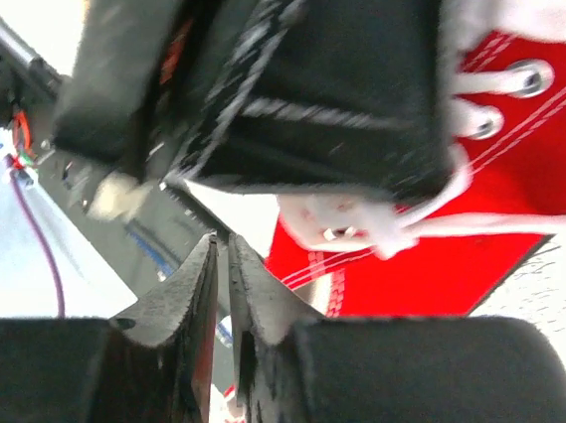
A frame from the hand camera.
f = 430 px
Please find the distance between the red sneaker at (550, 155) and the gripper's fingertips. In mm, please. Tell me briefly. Distance from the claw tips to the red sneaker at (550, 155) is estimated at 98 mm.
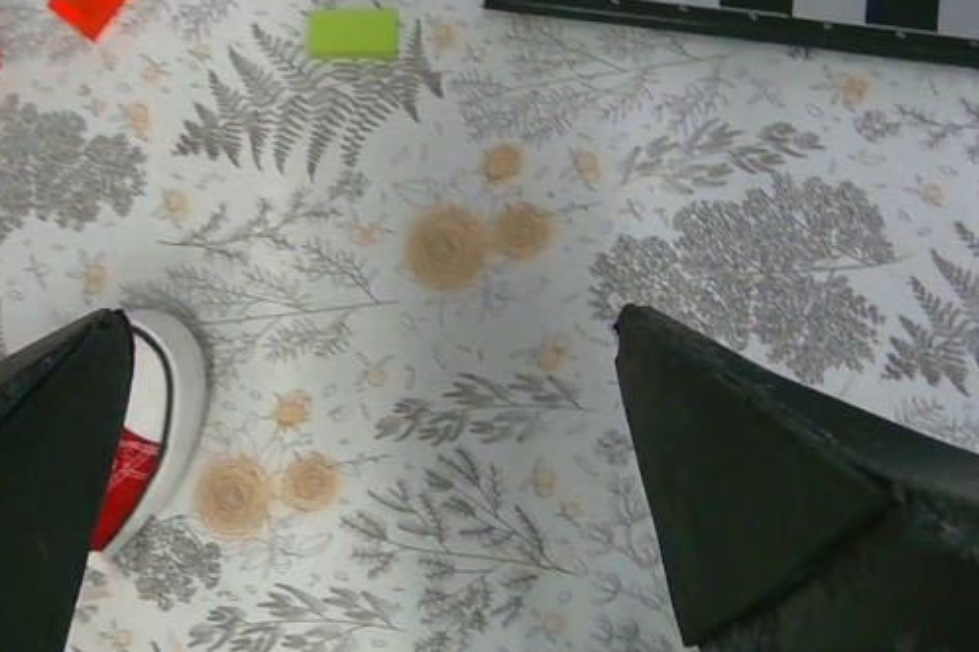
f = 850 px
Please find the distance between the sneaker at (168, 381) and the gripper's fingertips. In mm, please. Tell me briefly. Distance from the claw tips to the sneaker at (168, 381) is estimated at 293 mm.
